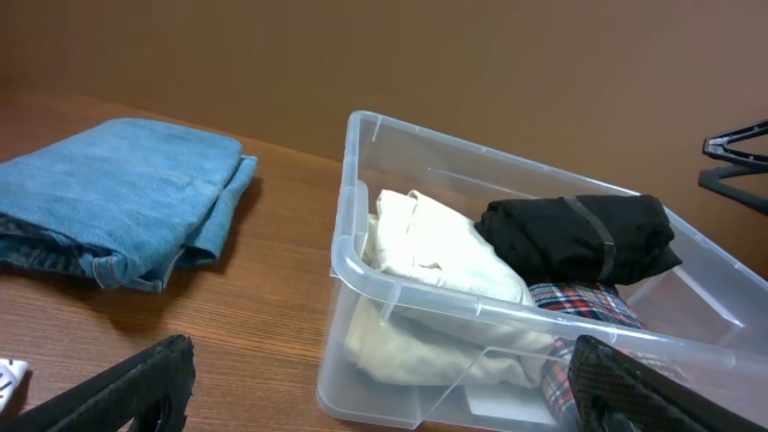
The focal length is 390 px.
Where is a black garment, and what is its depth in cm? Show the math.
Location: (545, 239)
Endpoints: (486, 240), (670, 240)
Size in pixels = 670 − 486 = 184 px
Physical size ≈ 17.1 cm
Depth = focal length × physical size / size in pixels = 390 × 17.1 / 184 = 36.2 cm
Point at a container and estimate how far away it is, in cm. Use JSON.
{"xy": [700, 305], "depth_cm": 36.9}
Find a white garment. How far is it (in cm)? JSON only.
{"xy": [427, 247], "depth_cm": 33.5}
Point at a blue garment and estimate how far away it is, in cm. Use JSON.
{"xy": [121, 197], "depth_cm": 31.1}
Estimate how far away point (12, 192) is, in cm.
27.7
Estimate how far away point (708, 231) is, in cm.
73.2
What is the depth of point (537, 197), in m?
0.457
